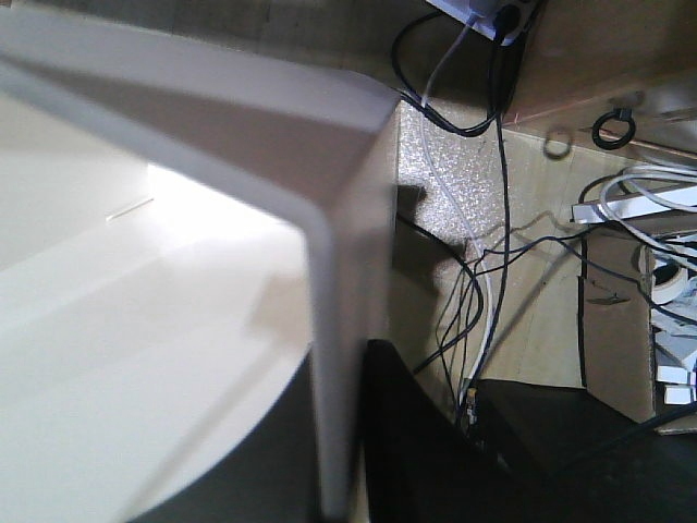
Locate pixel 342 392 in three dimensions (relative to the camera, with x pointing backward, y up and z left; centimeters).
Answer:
(-9.5, -2.6, 0.1)

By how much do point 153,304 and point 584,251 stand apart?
0.67m

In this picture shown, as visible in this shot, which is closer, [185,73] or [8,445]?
[185,73]

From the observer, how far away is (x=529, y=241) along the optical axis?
0.84 meters

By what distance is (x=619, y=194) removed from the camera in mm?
821

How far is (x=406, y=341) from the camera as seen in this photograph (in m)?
0.85

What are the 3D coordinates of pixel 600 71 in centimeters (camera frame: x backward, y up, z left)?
(-56.7, 17.9, -26.1)

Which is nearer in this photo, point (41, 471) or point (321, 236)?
point (321, 236)

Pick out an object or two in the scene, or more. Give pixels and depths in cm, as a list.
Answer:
- thin bin wall (337, 272): 7.7 cm

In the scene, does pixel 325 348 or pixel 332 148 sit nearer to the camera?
pixel 325 348

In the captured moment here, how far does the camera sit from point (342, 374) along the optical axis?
9.7cm

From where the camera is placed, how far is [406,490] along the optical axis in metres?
0.07

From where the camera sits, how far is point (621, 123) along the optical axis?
0.56 metres

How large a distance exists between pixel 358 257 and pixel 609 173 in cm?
84.0

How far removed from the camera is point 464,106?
2.658 ft

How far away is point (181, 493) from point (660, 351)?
0.84 m

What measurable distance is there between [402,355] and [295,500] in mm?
811

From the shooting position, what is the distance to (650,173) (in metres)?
0.82
